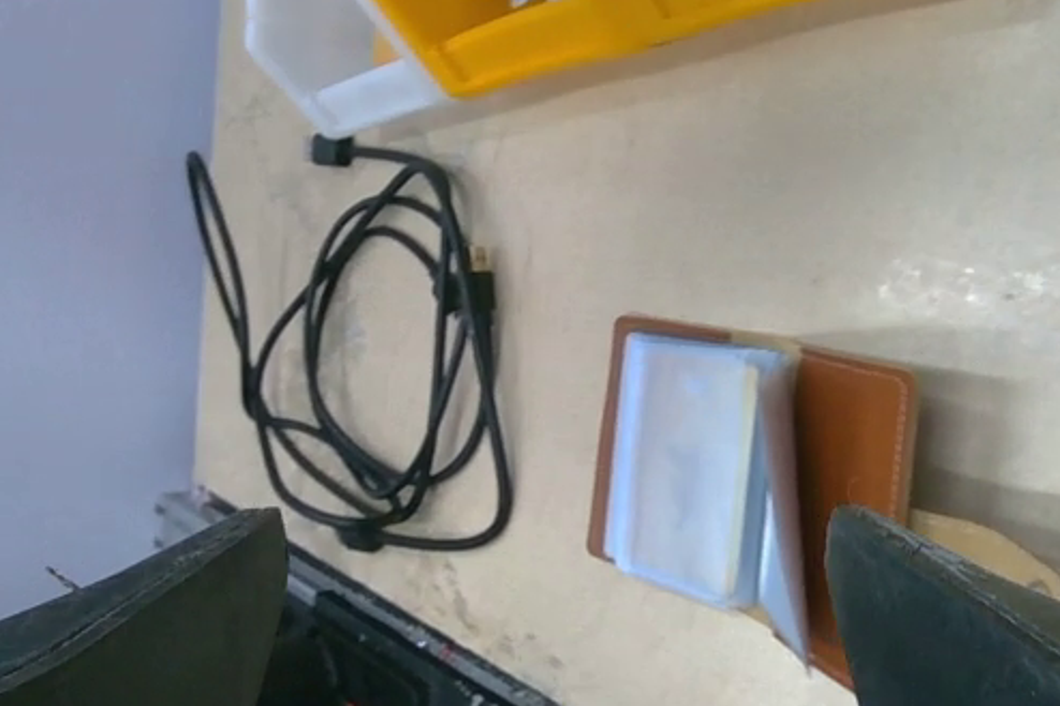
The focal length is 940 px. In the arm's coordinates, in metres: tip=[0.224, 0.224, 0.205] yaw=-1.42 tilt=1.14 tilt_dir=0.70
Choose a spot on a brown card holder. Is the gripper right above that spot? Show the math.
Brown card holder: at (850, 395)
Spot straight below the gripper: (1041, 494)
Gap right in the picture ≈ -0.047 m
Gap up in the picture ≈ 0.029 m
Picture right, in the arm's axes = (cos(yaw), sin(yaw)) = (cos(-1.42), sin(-1.42)) = (0.150, -0.989)
Picture up, in the arm's axes = (-sin(yaw), cos(yaw)) = (0.989, 0.150)
Move = gap right · picture right + gap up · picture up = -0.047 · (0.150, -0.989) + 0.029 · (0.989, 0.150) = (0.022, 0.051) m
Target = tip + move = (0.224, 0.224) + (0.022, 0.051) = (0.246, 0.275) m
Length of the move = √(0.022² + 0.051²) = 0.056 m
Lined up (within 0.02 m)? 0.056 ≥ 0.02, so no
